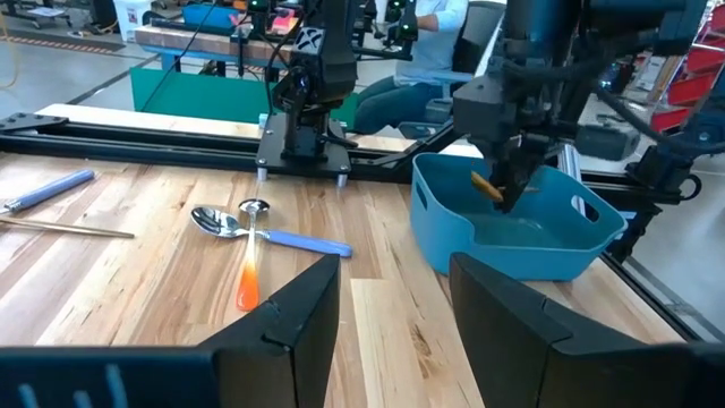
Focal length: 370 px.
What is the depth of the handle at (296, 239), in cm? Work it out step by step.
Actual span ≈ 8.9 cm
Edge pixels: (267, 234), (351, 251)
Apparent span = sqrt((351 - 267)^2 + (251 - 234)^2) = 86 px
Depth = focal length * actual span / apparent span = 370 * 8.9 / 86 = 38.3 cm
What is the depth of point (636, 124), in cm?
27.8
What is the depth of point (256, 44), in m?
1.369
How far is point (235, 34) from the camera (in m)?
1.374
